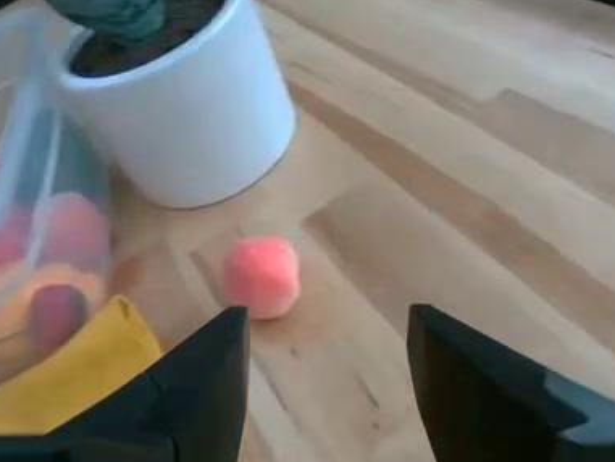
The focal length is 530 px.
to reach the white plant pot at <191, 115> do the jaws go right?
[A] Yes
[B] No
B
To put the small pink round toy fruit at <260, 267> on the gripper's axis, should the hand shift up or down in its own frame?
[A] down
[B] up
A
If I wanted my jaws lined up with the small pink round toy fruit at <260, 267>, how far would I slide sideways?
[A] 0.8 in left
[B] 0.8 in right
A
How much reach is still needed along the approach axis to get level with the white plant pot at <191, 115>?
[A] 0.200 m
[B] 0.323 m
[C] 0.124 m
C
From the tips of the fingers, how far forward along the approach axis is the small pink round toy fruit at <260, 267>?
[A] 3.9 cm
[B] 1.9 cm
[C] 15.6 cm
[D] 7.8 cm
D
